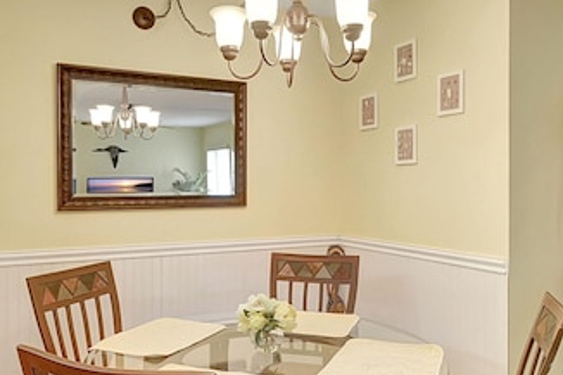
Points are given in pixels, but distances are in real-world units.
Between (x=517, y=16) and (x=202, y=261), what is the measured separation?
2.07 m

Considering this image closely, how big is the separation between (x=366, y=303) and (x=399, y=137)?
106 centimetres

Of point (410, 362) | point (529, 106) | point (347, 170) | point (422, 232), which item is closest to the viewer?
point (410, 362)

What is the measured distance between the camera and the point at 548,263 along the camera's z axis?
256 cm

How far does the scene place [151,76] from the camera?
116 inches

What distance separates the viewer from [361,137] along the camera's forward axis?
339 cm

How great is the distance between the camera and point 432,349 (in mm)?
1900

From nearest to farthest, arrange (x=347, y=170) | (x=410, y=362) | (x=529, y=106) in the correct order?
1. (x=410, y=362)
2. (x=529, y=106)
3. (x=347, y=170)

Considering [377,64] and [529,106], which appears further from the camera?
[377,64]

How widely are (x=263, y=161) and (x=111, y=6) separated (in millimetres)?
1247

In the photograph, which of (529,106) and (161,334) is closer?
(161,334)

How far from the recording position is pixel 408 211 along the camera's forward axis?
301 centimetres

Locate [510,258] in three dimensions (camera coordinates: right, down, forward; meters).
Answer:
(1.03, 0.32, 2.43)

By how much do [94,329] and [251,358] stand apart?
50.3 inches

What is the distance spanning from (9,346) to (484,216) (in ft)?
7.82

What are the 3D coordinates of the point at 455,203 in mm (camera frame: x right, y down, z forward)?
(874, 76, 2703)

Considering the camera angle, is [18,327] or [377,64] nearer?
[18,327]

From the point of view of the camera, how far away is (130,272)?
2894mm

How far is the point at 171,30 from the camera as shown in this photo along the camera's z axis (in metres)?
3.02

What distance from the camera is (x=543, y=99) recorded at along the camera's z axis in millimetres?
2512

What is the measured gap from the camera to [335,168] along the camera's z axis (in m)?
3.60

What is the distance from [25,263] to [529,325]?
2.45 meters

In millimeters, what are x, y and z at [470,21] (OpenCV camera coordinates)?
(923, -812, 2597)
